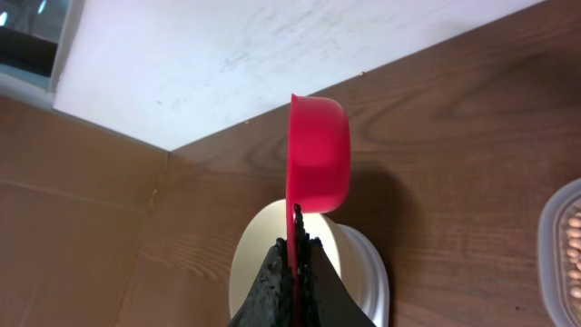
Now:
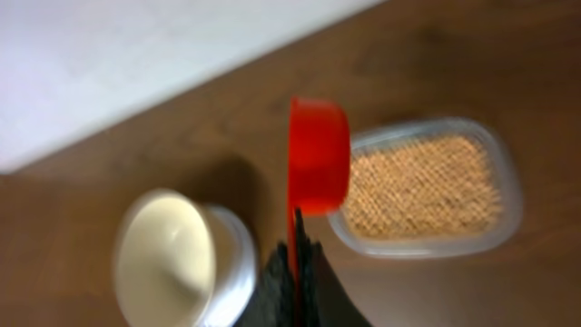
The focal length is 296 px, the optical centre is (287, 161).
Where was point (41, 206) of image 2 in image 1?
[186, 184]
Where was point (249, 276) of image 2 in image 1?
[377, 321]
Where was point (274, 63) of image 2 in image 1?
[448, 55]
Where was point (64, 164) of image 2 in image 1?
[208, 150]
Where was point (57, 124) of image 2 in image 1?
[209, 113]
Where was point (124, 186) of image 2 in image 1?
[254, 179]
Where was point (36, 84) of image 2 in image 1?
[199, 73]
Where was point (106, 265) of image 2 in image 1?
[225, 253]
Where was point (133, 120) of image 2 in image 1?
[272, 114]
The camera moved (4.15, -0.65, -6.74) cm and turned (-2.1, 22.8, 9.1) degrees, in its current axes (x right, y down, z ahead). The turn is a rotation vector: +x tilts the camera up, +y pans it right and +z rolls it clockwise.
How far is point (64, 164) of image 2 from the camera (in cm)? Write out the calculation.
In image 1: (208, 150)
Lens distortion: small
With the camera's turn undone = (208, 150) rotated by (2.1, -22.8, -9.1) degrees = (56, 162)
Parallax in x = 56 - 64 = -8 px, too small to triangulate
Depth ≈ 70.6 cm
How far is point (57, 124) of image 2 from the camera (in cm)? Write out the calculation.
In image 1: (209, 113)
Lens distortion: small
With the camera's turn undone = (209, 113) rotated by (2.1, -22.8, -9.1) degrees = (49, 116)
Parallax in x = 49 - 57 = -8 px, too small to triangulate
Depth ≈ 63.1 cm
